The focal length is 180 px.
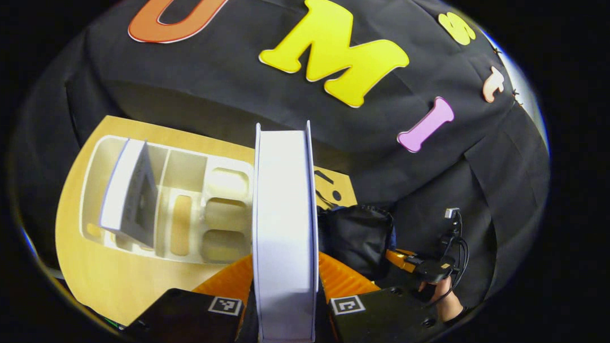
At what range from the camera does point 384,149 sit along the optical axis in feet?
2.377

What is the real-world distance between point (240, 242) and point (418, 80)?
0.712 metres

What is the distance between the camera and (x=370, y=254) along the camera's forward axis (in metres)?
0.375

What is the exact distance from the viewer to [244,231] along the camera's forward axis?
309mm

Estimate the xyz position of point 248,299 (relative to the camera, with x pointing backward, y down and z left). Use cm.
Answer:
(-6.9, 7.8, 2.8)

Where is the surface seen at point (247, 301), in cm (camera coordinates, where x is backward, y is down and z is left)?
(-6.6, 7.7, 2.8)

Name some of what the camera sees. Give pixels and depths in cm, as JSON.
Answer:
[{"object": "pale shelf", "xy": [185, 169], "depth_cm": 32.0}]

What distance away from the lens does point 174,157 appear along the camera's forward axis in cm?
28.1

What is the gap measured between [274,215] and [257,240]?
0.071 feet

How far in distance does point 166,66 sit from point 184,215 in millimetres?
441

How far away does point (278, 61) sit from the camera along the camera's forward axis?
35.7 cm

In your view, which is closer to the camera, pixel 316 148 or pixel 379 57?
pixel 379 57

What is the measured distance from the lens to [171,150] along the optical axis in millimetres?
265

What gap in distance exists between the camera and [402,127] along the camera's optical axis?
60.5 cm

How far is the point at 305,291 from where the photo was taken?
3.48 inches

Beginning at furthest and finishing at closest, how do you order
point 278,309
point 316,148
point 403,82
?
1. point 316,148
2. point 403,82
3. point 278,309

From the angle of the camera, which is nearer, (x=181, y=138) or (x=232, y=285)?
(x=232, y=285)

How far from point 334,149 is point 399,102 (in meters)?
0.325
